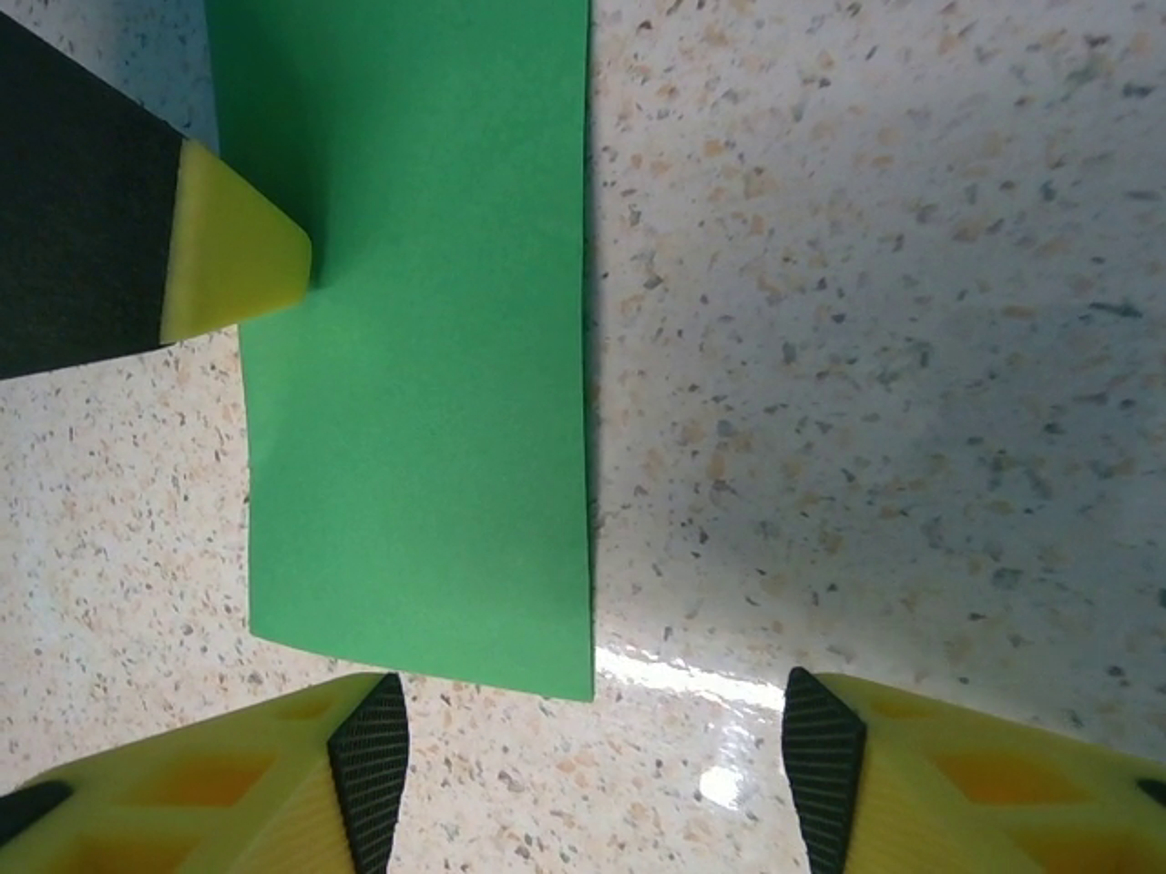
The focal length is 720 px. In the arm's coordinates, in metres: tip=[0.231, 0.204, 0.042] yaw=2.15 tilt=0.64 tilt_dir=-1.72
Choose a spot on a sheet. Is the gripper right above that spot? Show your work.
Sheet: at (418, 401)
Going straight down, the gripper lands at: (693, 634)
Offset right in the picture ≈ -0.059 m
Offset up in the picture ≈ 0.041 m
Picture right, in the arm's axes = (cos(yaw), sin(yaw)) = (cos(2.15), sin(2.15)) = (-0.547, 0.837)
Picture up, in the arm's axes = (-sin(yaw), cos(yaw)) = (-0.837, -0.547)
Move = offset right × picture right + offset up × picture up = -0.059 × (-0.547, 0.837) + 0.041 × (-0.837, -0.547) = (-0.002, -0.072) m
Target = tip + move = (0.231, 0.204) + (-0.002, -0.072) = (0.229, 0.132) m
Distance to move = √((-0.002)² + (-0.072)²) = 0.072 m
Lined up (within 0.02 m)? 0.072 ≥ 0.02, so no
